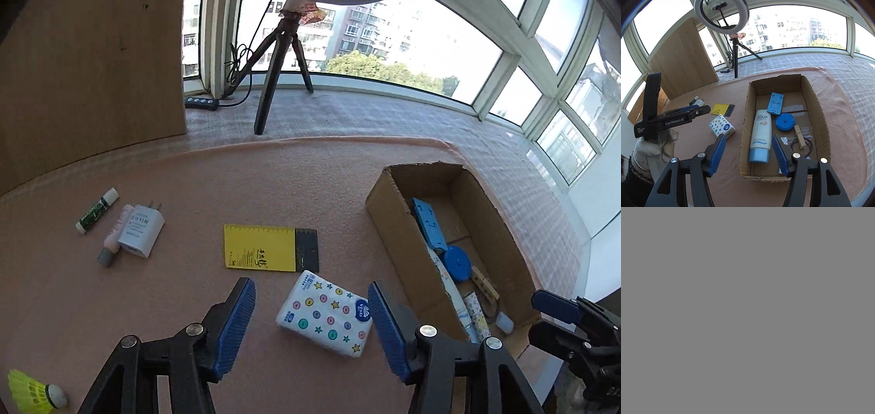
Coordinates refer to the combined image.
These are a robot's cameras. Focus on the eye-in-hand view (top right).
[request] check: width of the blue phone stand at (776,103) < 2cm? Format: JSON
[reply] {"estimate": false}
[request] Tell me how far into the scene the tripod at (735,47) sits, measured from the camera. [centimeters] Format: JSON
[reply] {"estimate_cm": 39.3}
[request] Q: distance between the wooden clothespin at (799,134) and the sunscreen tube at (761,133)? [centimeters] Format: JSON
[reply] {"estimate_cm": 9.0}
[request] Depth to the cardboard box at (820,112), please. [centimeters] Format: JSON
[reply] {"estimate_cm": 16.9}
